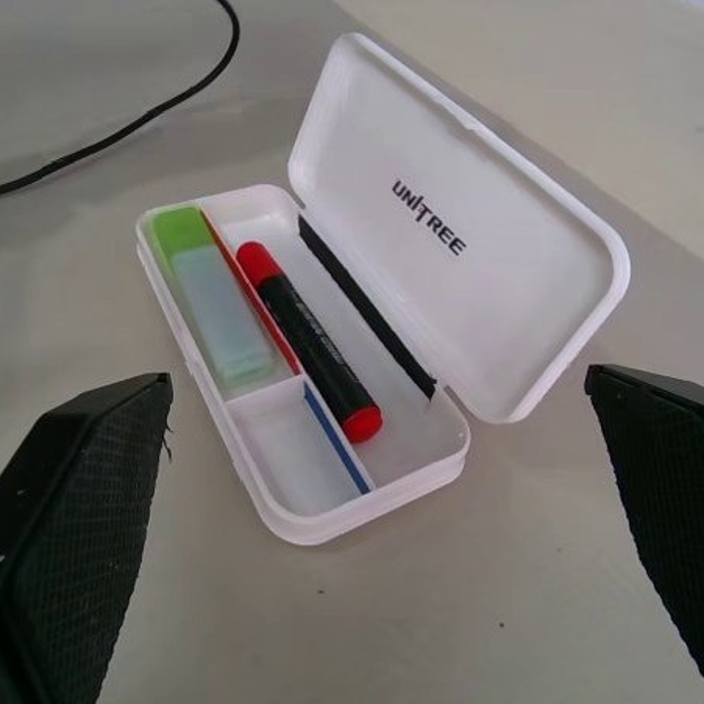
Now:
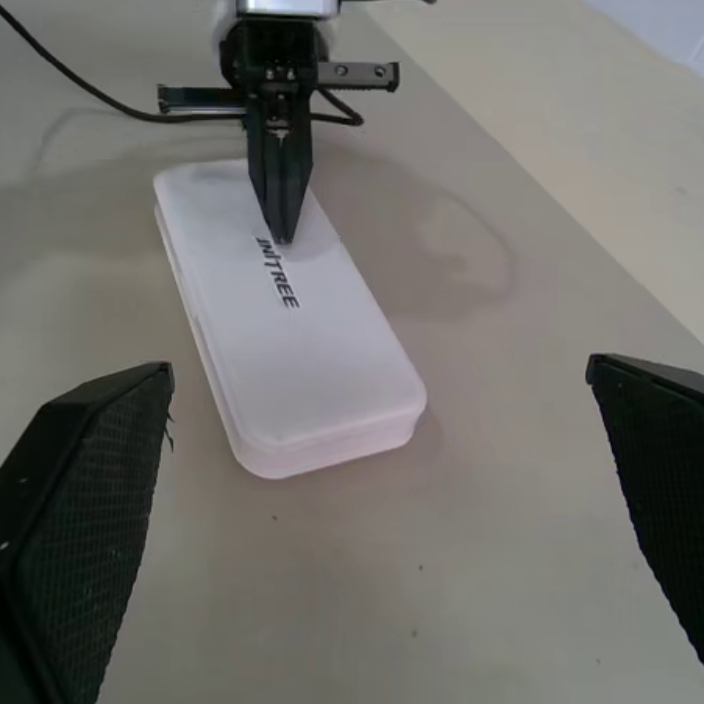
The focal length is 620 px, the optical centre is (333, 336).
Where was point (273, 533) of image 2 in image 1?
[315, 602]
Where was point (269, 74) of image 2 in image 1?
moved
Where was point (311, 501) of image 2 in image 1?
[351, 560]
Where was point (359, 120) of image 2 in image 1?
hidden
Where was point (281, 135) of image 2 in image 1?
moved
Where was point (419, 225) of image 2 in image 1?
hidden
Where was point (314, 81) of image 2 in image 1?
moved
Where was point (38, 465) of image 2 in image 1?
on the gripper
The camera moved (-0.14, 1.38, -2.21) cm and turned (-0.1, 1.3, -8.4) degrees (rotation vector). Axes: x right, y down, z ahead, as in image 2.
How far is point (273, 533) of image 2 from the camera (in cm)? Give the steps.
Same point in image 1: (315, 602)
Lens distortion: small
Corrected for the turn = (315, 602) rotated by (0.1, -1.3, 8.4) degrees = (262, 595)
Disparity in y = 595 - 533 = 62 px
Pixels from centre = 595 - 336 = 259 px
Depth = (focal length * move down - pixels from centre * move ahead) / disparity = (620 * 1.38 - 259 * (-2.21)) / 62 = (855.6 - (-572.39)) / 62 = 1427.99 / 62 = 23.0 cm
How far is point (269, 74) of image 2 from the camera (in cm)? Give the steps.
Same point in image 1: it moved, so can't triangulate
Depth ~ 27.1 cm
